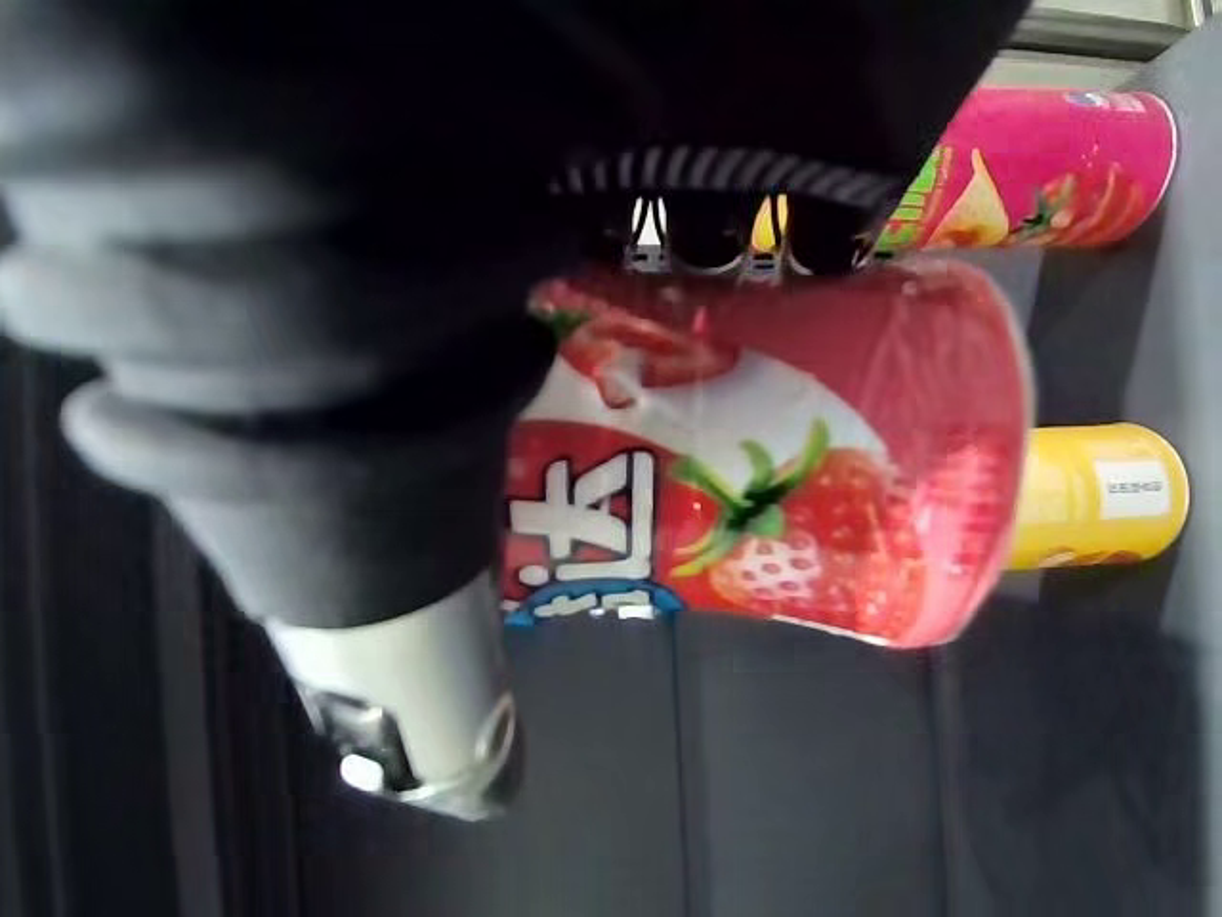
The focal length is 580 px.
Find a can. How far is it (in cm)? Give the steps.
Position in the image: (1104, 488)
Edge pixels: (1092, 426), (1101, 562)
Size in the image = √((1101 - 1092)² + (562 - 426)²) = 136 px
True size ≈ 6.7 cm
Depth = focal length · true size / size in the image = 580 · 6.7 / 136 = 28.6 cm
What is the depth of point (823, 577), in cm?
8.8
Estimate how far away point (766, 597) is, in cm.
9.0
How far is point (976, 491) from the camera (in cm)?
8.1
